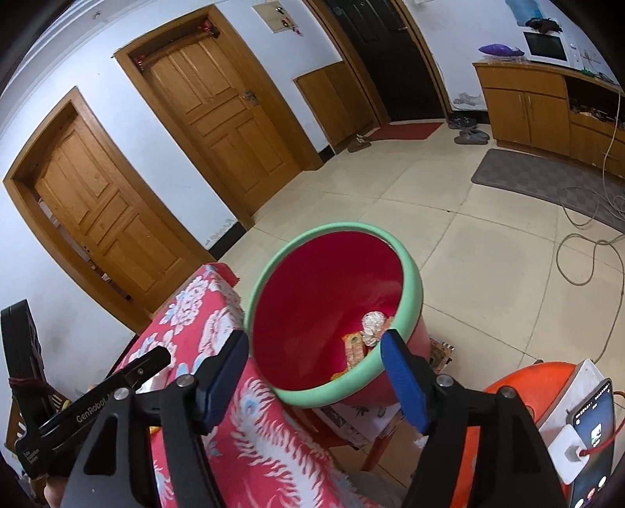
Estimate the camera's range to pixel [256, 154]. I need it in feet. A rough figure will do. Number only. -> 7
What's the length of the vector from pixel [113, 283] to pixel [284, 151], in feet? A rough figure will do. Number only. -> 7
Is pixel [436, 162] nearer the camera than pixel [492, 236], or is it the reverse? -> pixel [492, 236]
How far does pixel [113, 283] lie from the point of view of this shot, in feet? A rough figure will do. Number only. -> 5
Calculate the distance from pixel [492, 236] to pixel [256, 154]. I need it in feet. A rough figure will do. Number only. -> 7
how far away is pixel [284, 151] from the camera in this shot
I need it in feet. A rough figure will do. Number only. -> 7
